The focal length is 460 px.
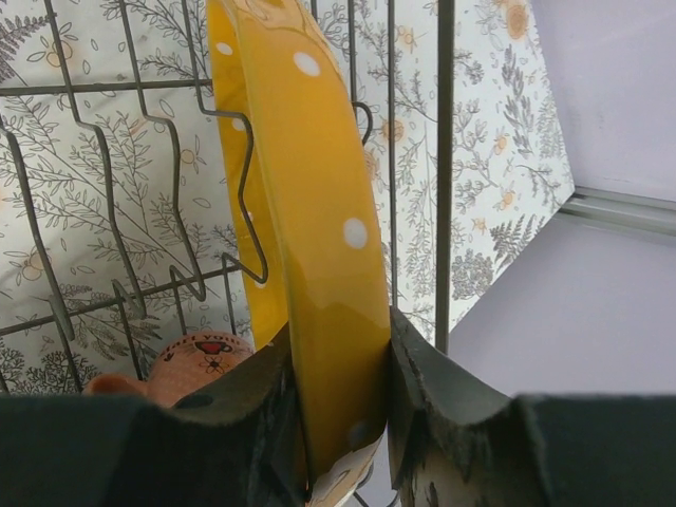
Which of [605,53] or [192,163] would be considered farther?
[605,53]

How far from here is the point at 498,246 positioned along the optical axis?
463 mm

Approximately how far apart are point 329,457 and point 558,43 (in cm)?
45.2

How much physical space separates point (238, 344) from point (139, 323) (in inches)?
2.46

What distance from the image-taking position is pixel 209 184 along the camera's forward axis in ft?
0.941

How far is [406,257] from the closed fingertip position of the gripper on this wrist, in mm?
251

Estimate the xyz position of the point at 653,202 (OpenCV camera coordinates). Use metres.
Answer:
(0.324, -0.053, 0.456)

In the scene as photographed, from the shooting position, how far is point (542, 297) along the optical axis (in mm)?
470

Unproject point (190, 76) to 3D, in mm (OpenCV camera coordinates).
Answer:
(-84, -101, 264)

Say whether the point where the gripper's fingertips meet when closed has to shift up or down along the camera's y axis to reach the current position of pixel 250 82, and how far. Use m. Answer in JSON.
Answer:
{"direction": "up", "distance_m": 0.055}

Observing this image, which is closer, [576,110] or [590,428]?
[590,428]

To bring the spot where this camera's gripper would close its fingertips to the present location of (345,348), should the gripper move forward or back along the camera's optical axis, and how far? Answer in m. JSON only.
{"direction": "back", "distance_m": 0.050}

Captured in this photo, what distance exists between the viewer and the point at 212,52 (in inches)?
7.78

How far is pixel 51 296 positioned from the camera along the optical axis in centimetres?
25.5

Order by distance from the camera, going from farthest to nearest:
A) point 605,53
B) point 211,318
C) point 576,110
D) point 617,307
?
1. point 576,110
2. point 617,307
3. point 605,53
4. point 211,318

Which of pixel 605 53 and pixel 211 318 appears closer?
pixel 211 318

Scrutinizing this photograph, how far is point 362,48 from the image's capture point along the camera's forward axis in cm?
32.1

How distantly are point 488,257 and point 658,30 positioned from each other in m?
0.233

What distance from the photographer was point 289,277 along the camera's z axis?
0.301 feet

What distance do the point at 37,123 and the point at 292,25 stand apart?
18.9 centimetres

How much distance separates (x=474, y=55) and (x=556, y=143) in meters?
0.156

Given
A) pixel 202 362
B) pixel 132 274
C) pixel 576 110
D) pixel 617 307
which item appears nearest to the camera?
pixel 202 362

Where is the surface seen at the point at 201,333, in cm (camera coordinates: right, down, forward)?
(-8.3, 4.9, 27.9)

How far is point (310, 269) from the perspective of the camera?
3.66 inches

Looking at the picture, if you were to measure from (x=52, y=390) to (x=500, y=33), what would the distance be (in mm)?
425

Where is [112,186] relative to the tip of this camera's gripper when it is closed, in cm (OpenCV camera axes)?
(-12.9, -5.7, 10.9)

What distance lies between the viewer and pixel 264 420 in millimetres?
64
